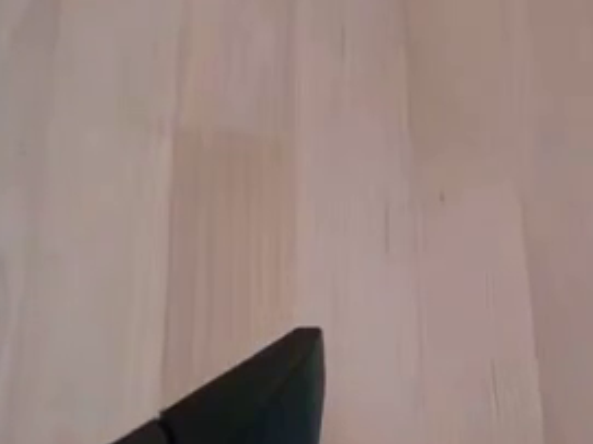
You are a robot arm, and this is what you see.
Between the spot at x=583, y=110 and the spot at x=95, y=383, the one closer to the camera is the spot at x=95, y=383.
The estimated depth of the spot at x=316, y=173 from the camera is 29.1 centimeters.
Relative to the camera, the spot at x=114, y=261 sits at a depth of 27.4 centimeters.
